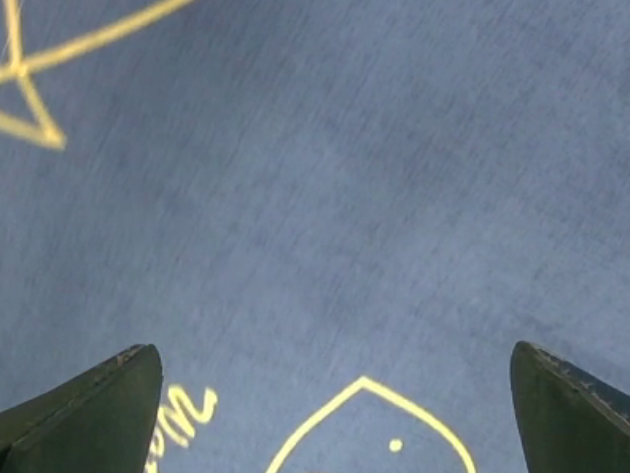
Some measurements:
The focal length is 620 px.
**Question:** How far ahead, along the approach direction, is the cloth at (419, 185) from the gripper fingers? Round it.
**Answer:** Around 5 inches.

